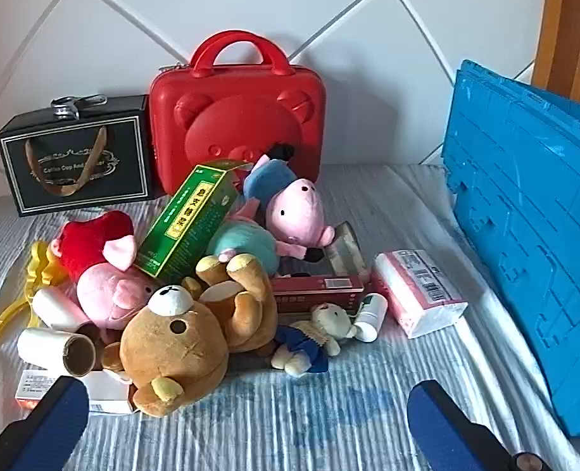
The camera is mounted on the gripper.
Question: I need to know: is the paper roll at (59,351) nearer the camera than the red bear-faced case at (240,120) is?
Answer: Yes

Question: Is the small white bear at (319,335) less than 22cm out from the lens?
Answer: No

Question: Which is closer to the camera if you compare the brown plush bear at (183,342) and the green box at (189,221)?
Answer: The brown plush bear, it seems.

